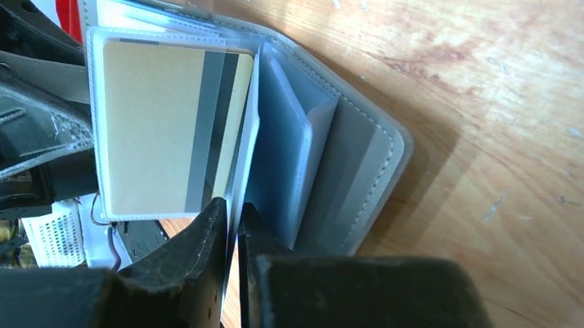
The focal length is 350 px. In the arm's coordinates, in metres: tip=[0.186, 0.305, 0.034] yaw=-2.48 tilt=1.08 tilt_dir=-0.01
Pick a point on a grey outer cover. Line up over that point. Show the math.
Grey outer cover: pixel (368, 149)
Where the gripper would land: (270, 195)
Gap right in the image: about 0.058 m
Gap up in the image: about 0.035 m
Image right, in the arm's axes = (cos(yaw), sin(yaw)) = (cos(-2.48), sin(-2.48)) = (-0.789, -0.614)
Image up, in the arm's axes = (-sin(yaw), cos(yaw)) = (0.614, -0.789)
Move = gap right * image right + gap up * image up = 0.058 * (-0.789, -0.614) + 0.035 * (0.614, -0.789) = (-0.024, -0.063) m
New position = tip + move = (0.186, 0.305) + (-0.024, -0.063) = (0.162, 0.242) m
Length of the move = sqrt((-0.024)^2 + (-0.063)^2) = 0.067 m
Lined up already (within 0.02 m)? 0.067 >= 0.02, so no
